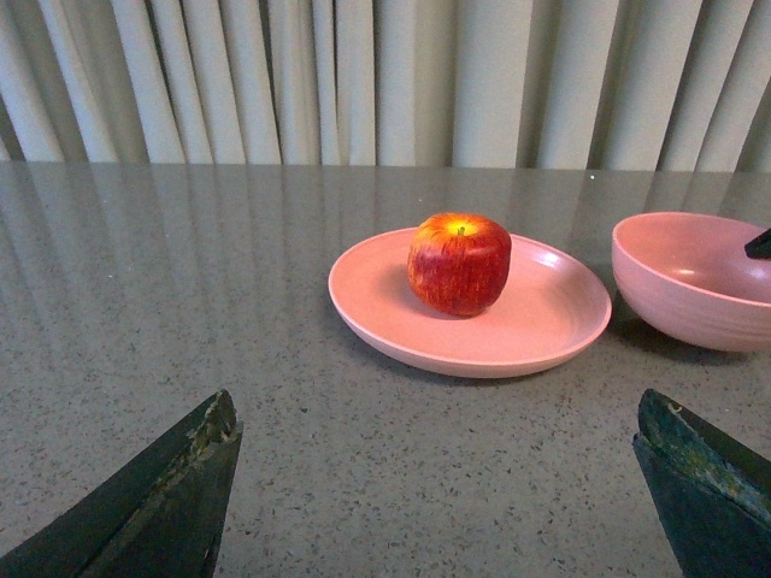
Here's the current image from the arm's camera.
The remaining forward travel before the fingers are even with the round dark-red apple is 7.8 inches.
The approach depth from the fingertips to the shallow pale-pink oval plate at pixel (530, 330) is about 7.8 inches.
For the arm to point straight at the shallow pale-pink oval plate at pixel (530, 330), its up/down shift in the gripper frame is 4.6 inches down.
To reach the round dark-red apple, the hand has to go right.
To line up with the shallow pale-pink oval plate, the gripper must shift right.
